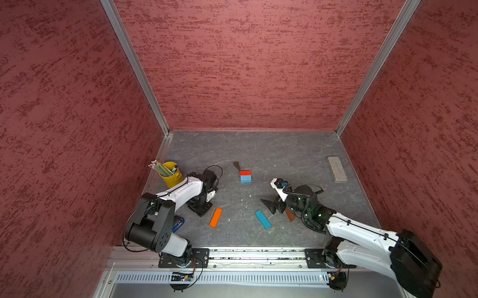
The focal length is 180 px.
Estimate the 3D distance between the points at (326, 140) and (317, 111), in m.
0.208
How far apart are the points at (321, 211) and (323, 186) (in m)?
0.373
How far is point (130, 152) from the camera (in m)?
0.881
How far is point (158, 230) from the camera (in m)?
0.438
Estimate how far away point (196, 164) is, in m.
1.060
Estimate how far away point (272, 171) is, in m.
1.037
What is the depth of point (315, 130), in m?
1.266
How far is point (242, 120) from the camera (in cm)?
118.8
